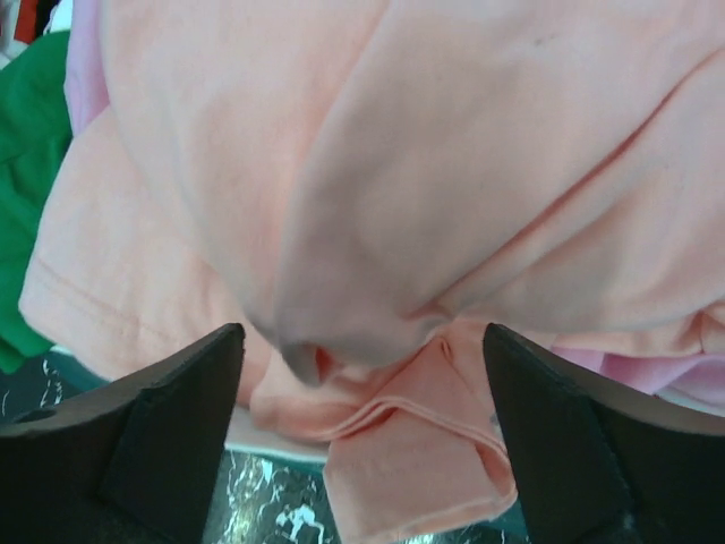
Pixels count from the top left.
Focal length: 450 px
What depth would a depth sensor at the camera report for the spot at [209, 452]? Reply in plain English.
It's roughly 0.12 meters from the lens.
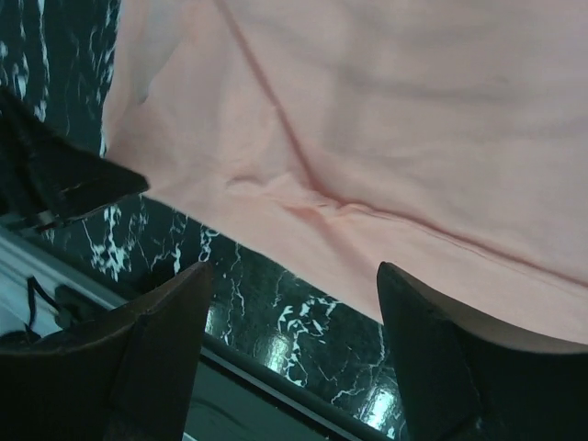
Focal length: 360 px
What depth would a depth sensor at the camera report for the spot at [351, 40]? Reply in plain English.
It's roughly 0.27 meters from the lens.
